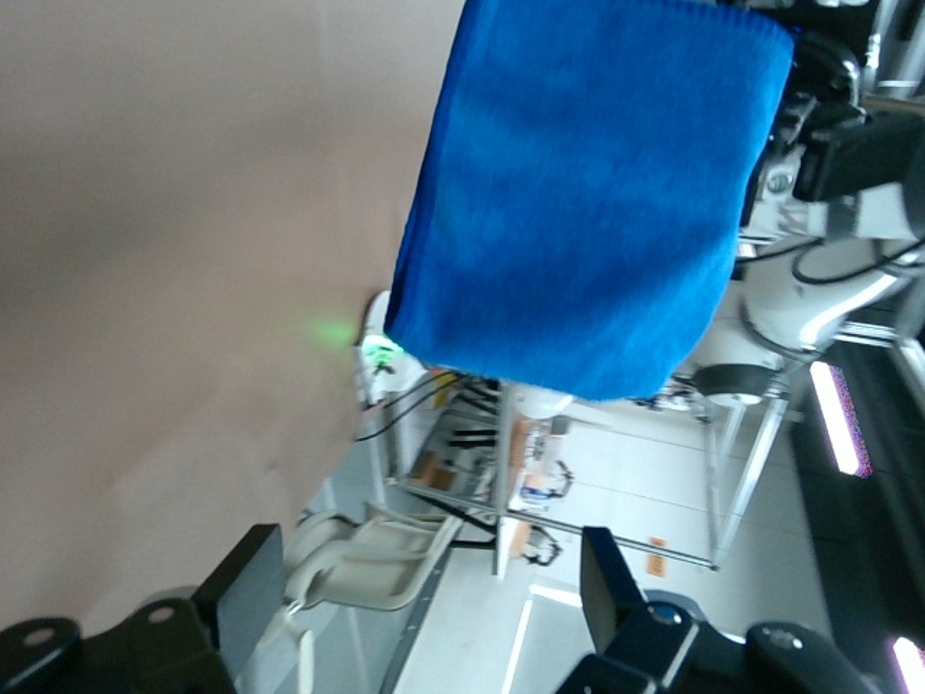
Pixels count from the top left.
1. Is the towel at (599, 130) leftward or rightward of the gripper?
A) left B) right
B
2. camera to the towel at (599, 130) distance pls
A) 0.20 metres B) 0.43 metres
A
3. In its own camera frame, must the tool tip rise or drop to point straight at the towel at (599, 130)?
A) up B) down
A
